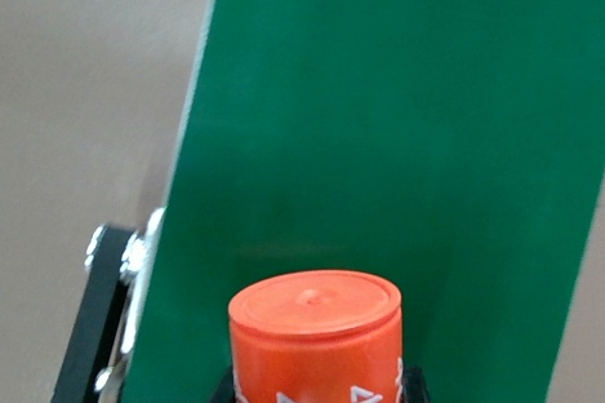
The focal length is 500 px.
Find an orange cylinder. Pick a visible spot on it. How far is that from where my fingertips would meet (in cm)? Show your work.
Where the fingertips would meet: pixel (324, 392), depth: about 16.4 cm
Orange cylinder: pixel (316, 333), depth: about 11.5 cm
Ahead = object depth - fingertip depth = 11.5 - 16.4 = -4.9 cm
Right of the fingertips: about 0.1 cm
Down from the fingertips: about -3.2 cm
Straight-line distance = sqrt(ahead^2 + right^2 + down^2) = sqrt((-4.9)^2 + 0.1^2 + (-3.2)^2) = 5.9 cm
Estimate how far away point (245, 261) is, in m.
0.164
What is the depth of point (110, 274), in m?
0.185
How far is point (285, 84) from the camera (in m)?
0.162
